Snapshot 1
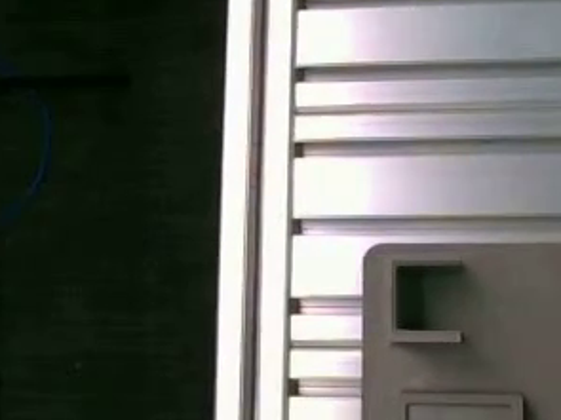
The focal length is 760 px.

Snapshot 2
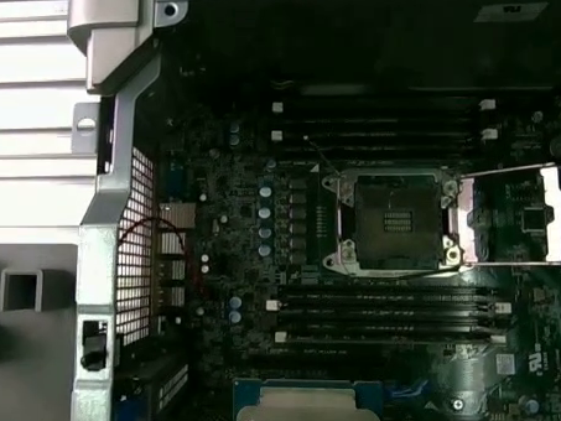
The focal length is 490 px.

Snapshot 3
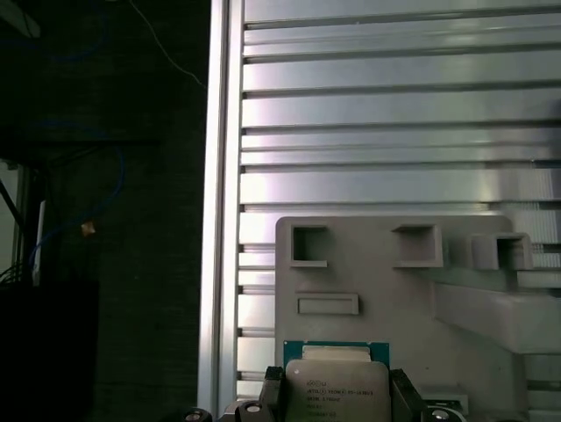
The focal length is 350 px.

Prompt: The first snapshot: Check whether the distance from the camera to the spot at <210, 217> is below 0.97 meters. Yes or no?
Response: No

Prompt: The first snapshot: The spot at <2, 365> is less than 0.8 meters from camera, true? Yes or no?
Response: No

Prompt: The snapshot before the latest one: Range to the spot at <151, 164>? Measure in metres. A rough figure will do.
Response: 0.3

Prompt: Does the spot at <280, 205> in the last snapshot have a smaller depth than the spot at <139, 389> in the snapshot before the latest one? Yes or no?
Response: No

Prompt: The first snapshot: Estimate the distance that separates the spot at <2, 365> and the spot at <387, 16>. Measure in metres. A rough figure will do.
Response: 1.2

